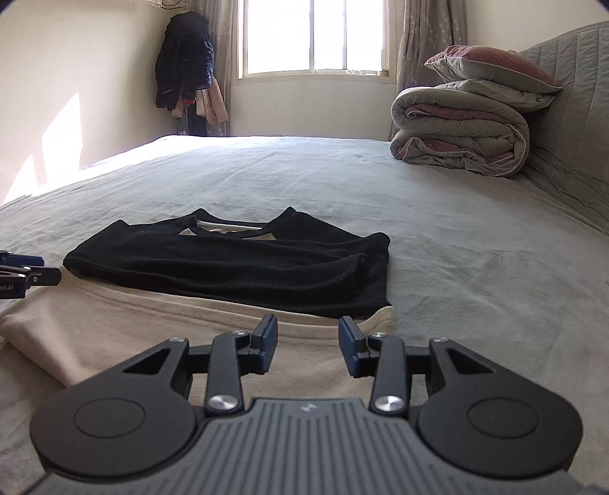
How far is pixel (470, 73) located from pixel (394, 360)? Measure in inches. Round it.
Just about 41in.
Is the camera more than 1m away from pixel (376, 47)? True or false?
True.
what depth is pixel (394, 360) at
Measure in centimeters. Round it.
About 8cm.
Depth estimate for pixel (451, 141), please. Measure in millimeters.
It's about 814mm away.
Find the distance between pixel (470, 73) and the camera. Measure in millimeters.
699mm.
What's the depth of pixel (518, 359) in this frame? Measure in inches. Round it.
7in.
